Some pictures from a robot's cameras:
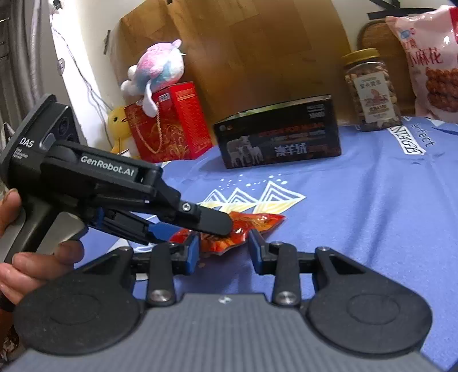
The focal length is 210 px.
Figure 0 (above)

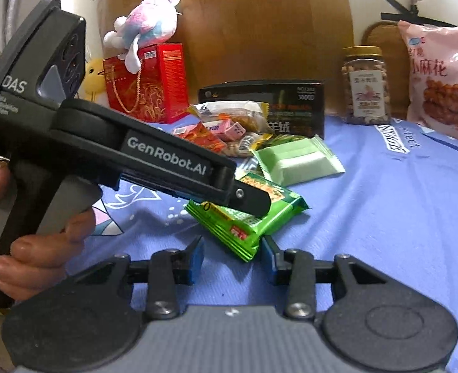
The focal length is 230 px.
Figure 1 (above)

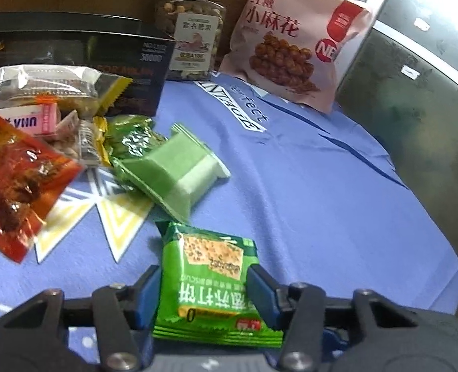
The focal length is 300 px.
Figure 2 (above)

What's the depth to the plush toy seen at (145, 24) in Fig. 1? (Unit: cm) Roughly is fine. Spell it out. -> thirty-nine centimetres
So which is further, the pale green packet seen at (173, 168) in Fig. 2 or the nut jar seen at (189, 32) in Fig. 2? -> the nut jar
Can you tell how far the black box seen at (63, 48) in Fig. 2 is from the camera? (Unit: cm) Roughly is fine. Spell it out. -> twenty centimetres
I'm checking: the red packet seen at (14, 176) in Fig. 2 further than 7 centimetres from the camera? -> yes
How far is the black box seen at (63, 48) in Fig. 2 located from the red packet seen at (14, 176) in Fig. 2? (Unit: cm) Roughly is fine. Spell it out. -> thirteen centimetres
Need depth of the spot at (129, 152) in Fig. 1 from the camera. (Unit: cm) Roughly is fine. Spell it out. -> eight centimetres
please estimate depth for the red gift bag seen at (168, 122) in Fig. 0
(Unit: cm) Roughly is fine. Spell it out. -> fifty-one centimetres
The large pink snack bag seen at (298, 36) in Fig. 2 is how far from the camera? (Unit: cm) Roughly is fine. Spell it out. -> forty-four centimetres
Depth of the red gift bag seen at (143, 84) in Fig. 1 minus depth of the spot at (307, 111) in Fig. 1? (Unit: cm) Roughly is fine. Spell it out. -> eighteen centimetres
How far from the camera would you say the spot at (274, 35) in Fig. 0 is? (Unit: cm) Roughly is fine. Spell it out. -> thirty-nine centimetres
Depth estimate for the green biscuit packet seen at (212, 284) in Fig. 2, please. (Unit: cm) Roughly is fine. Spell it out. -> fourteen centimetres
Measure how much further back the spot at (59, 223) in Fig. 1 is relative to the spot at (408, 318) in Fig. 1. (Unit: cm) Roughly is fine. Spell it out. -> five centimetres
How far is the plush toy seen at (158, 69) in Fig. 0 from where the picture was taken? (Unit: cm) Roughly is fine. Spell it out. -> forty-three centimetres
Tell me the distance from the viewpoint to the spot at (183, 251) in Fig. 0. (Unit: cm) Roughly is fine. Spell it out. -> ten centimetres
